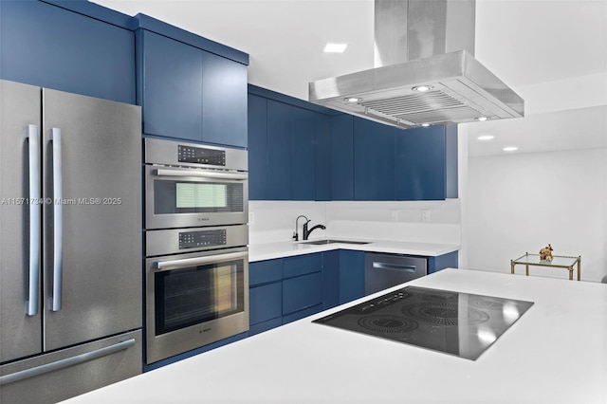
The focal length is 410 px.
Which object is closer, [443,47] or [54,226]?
[443,47]

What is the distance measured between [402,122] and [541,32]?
134 centimetres

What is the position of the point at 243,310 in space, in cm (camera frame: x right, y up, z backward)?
(-42, -75, -280)

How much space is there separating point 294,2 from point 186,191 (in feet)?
4.02

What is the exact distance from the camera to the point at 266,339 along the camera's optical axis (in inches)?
48.1

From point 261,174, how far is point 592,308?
2682 millimetres

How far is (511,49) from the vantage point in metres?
2.79

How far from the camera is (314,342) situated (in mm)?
1181

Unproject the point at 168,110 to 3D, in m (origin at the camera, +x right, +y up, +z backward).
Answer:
(-0.80, 0.54, -2.40)

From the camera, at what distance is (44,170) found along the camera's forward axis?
174cm

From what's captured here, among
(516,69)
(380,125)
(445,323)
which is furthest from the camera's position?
(380,125)

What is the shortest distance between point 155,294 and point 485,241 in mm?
6697

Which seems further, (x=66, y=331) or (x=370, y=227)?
(x=370, y=227)

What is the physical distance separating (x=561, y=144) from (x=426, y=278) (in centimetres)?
519

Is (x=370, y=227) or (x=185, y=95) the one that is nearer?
(x=185, y=95)

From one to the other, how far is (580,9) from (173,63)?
2334 mm

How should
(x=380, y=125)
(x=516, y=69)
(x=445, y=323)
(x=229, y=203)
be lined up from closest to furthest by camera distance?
(x=445, y=323), (x=229, y=203), (x=516, y=69), (x=380, y=125)

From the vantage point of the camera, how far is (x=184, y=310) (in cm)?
242

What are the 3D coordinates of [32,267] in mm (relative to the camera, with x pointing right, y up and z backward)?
(-1118, -272, -1675)

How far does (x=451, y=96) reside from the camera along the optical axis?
1.41 m

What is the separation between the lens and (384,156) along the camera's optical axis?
411 cm

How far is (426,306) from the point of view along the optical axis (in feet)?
5.14

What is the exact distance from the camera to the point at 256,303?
122 inches
